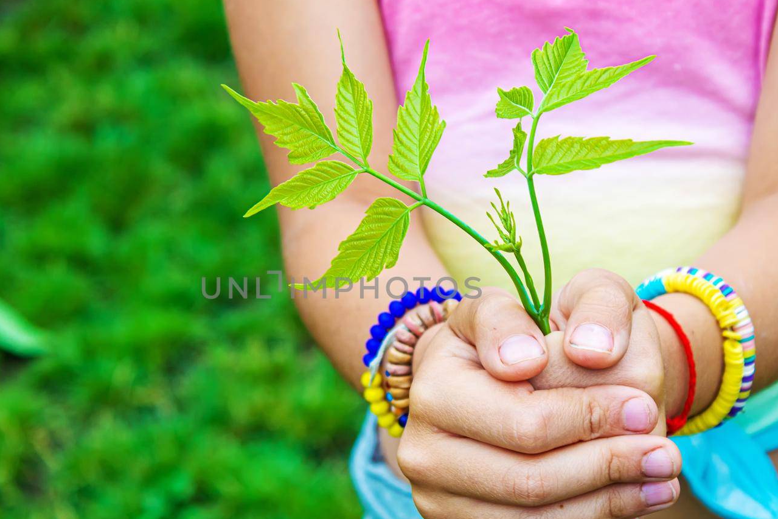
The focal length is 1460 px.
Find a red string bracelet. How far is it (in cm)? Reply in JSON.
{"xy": [692, 370], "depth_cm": 46.6}
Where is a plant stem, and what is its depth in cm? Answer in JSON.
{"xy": [541, 232], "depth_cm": 40.2}
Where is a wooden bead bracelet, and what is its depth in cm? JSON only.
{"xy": [401, 353], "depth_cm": 49.2}
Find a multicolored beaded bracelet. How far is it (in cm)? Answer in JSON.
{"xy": [730, 333], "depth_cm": 47.5}
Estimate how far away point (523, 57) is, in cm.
55.1
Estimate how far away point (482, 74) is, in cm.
55.5
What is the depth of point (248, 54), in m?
0.56
